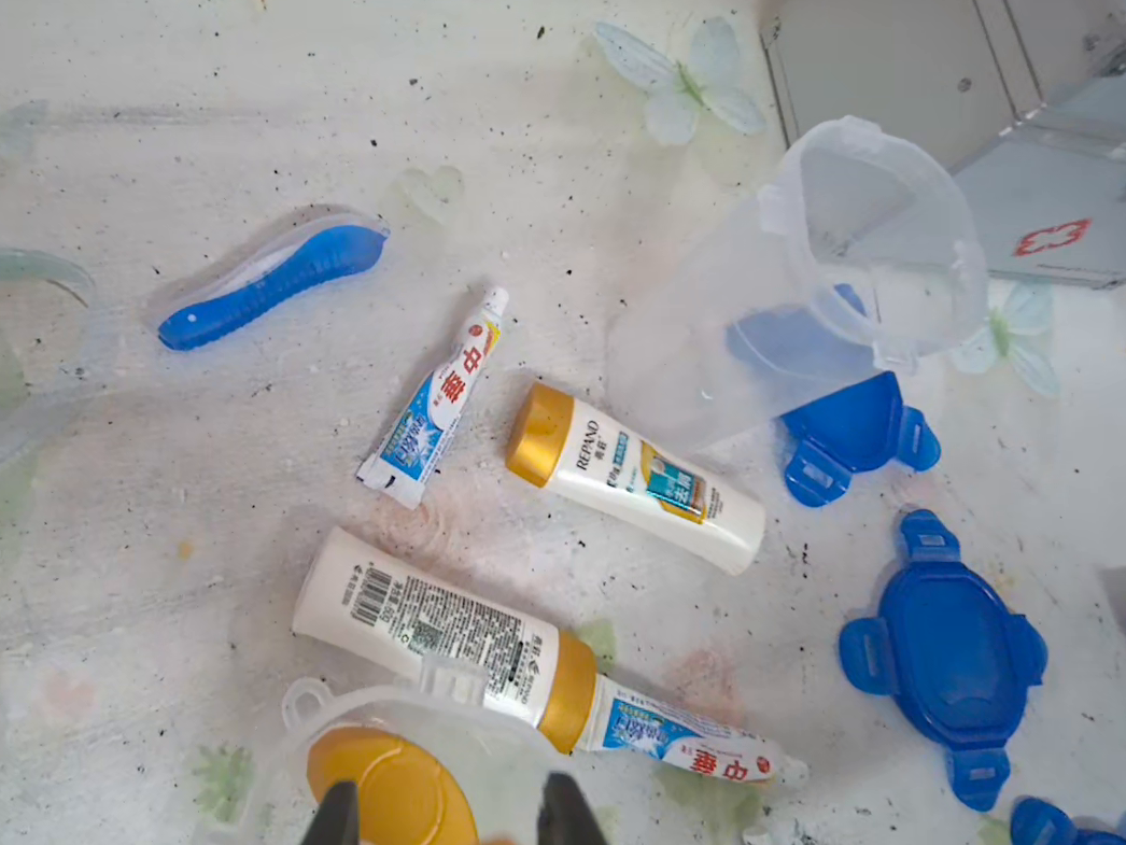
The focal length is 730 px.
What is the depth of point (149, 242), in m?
0.306
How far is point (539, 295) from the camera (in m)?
0.354
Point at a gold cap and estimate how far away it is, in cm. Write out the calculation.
Pixel: (547, 409)
Edges: (521, 477), (559, 391)
Apparent size = √((559 - 521)² + (477 - 391)²) = 94 px
Actual size ≈ 3.9 cm
Distance = focal length · actual size / apparent size = 730 · 3.9 / 94 = 30.3 cm
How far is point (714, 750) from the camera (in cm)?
29.3
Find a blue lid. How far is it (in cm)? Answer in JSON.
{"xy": [948, 651], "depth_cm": 35.2}
